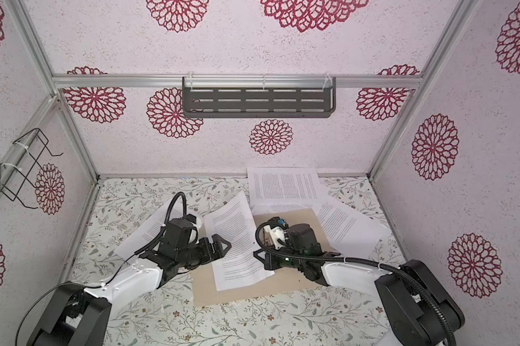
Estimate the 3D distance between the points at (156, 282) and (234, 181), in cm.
68.3
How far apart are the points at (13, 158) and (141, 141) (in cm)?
46.7
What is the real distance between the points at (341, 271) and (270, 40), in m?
0.683
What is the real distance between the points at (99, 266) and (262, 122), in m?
0.769
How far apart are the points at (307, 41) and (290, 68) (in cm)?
8.8
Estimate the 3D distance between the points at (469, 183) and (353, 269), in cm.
51.4
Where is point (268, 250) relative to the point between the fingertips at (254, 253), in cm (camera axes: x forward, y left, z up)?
-10.6, -2.6, 2.8
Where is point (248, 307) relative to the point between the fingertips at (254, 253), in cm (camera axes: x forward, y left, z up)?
-4.0, 2.4, -15.6
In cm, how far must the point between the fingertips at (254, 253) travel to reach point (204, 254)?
20.4
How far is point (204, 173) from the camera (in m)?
1.272
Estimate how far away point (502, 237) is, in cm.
71.3
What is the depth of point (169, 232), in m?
0.696
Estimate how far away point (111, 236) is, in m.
1.048
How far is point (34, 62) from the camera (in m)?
0.876
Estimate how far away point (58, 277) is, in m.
0.994
